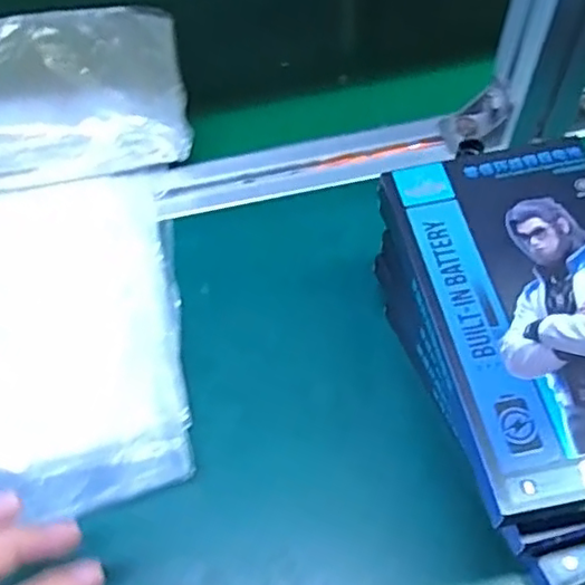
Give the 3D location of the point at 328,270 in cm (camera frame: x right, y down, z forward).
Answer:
(2.1, -1.2, 39.9)

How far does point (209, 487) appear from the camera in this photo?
333 mm

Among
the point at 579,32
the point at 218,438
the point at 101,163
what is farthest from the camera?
the point at 101,163

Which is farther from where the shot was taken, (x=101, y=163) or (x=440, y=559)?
(x=101, y=163)

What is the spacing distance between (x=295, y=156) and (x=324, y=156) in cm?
1.9

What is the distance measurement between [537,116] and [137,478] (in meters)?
0.309

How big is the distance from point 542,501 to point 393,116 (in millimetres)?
299

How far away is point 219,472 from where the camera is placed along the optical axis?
33.7 centimetres

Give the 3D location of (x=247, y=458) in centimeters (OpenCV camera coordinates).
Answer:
(-2.3, 8.4, 34.1)

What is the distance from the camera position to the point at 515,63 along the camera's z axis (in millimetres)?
420

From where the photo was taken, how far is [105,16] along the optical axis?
0.482m

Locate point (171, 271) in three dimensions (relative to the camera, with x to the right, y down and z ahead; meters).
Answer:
(-0.071, -0.011, 0.400)

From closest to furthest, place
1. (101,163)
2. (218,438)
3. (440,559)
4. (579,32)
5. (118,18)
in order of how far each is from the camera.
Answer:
1. (440,559)
2. (218,438)
3. (579,32)
4. (101,163)
5. (118,18)

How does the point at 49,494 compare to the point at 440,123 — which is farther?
the point at 440,123

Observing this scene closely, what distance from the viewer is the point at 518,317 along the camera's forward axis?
28.2 cm

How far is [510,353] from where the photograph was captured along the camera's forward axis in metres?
0.272

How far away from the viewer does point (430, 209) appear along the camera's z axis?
31.4 cm

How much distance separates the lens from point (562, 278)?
0.291 meters

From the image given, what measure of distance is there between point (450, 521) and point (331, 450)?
6.6 cm

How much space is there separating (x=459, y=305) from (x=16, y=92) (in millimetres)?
315

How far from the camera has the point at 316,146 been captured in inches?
18.50

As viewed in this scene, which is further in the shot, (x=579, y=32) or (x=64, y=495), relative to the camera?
(x=579, y=32)

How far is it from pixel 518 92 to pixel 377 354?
0.180 meters
